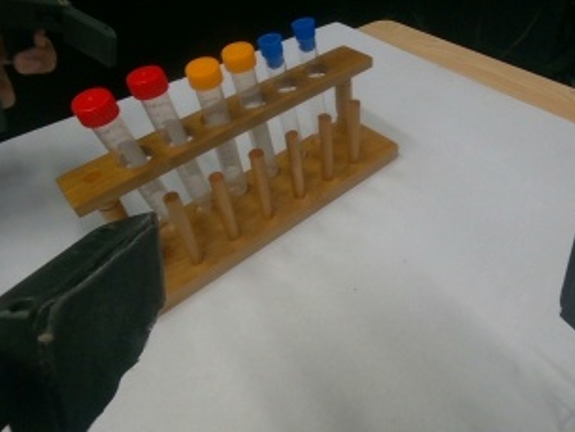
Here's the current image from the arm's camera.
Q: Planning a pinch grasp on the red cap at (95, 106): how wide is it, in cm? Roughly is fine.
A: Approximately 2 cm
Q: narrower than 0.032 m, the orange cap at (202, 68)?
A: Yes
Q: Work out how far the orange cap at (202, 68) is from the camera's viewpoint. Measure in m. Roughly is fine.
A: Approximately 0.24 m
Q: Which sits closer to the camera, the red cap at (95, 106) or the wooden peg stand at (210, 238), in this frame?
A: The red cap
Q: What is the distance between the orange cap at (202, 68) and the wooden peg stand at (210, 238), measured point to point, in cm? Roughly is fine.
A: Approximately 12 cm
